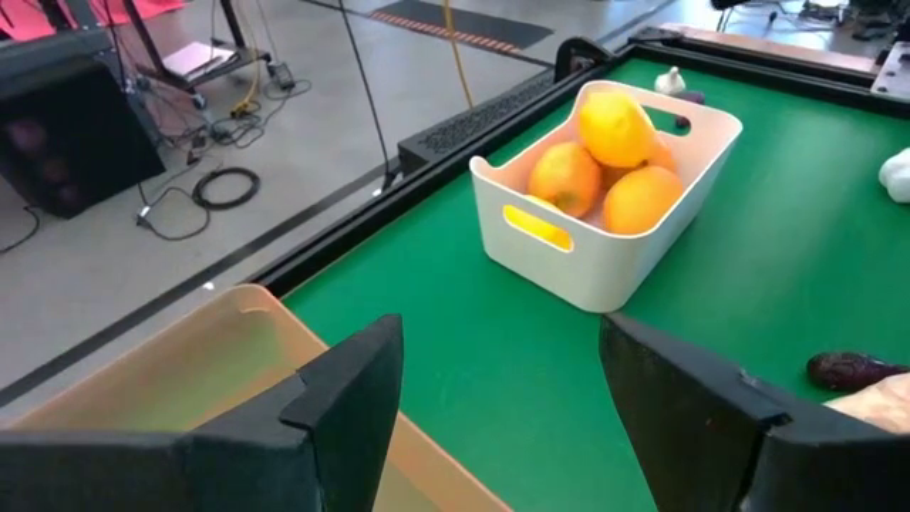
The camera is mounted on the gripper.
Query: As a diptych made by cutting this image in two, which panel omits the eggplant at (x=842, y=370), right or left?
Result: left
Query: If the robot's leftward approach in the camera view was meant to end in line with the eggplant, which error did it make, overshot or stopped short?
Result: overshot
